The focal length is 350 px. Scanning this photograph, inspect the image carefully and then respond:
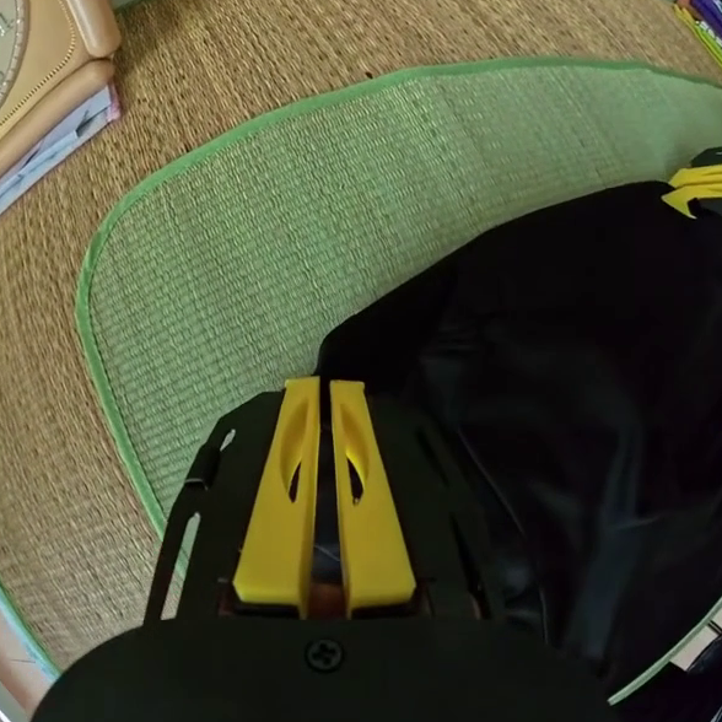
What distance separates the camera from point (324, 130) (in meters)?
0.225

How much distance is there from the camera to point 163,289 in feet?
0.706

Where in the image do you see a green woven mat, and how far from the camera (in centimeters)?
[247, 262], 22.1 centimeters

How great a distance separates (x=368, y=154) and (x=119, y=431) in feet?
0.888

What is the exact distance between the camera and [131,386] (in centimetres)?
21.2

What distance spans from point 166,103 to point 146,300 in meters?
0.176

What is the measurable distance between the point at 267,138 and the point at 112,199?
0.431 ft

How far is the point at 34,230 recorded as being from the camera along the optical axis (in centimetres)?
20.7

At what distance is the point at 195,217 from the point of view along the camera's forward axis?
21.8 cm

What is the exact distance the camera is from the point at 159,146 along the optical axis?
218mm

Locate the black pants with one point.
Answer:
[591,409]

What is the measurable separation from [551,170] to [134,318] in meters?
0.341

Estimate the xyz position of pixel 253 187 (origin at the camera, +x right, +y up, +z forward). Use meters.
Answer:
(-0.073, 0.124, 0.221)

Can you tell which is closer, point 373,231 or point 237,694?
point 237,694

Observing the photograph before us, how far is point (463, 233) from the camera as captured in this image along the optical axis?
231 millimetres

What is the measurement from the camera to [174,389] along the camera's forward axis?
21.4 centimetres

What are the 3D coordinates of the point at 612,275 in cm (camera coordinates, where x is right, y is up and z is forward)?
(19.0, 6.8, 22.1)

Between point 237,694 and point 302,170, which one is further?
point 302,170
